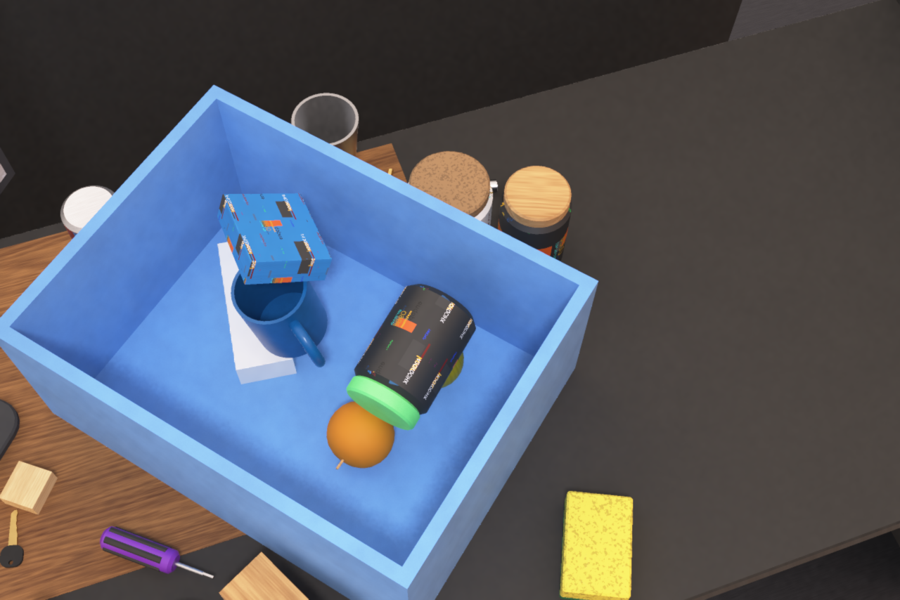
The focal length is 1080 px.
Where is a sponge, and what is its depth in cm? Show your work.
Location: (596, 547)
Endpoints: (561, 545), (632, 548)
Apparent size = sqrt((632 - 561)^2 + (548 - 545)^2) = 71 px
Physical size ≈ 6.1 cm
Distance = focal length * physical size / apparent size = 1080 * 6.1 / 71 = 92.8 cm
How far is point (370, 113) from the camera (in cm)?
160.2
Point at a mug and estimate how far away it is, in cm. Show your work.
Location: (288, 327)
Endpoints: (238, 313), (326, 326)
Apparent size = sqrt((326 - 238)^2 + (326 - 313)^2) = 89 px
Physical size ≈ 8.3 cm
Distance = focal length * physical size / apparent size = 1080 * 8.3 / 89 = 100.7 cm
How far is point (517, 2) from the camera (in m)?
1.505
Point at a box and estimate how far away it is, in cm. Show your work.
Location: (273, 238)
Endpoints: (226, 239), (319, 234)
Apparent size = sqrt((319 - 226)^2 + (239 - 234)^2) = 93 px
Physical size ≈ 8.0 cm
Distance = focal length * physical size / apparent size = 1080 * 8.0 / 93 = 92.9 cm
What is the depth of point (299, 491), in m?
0.986
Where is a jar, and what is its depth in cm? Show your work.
Location: (536, 209)
Endpoints: (500, 203), (570, 217)
Apparent size = sqrt((570 - 500)^2 + (217 - 203)^2) = 71 px
Physical size ≈ 6.8 cm
Distance = focal length * physical size / apparent size = 1080 * 6.8 / 71 = 103.4 cm
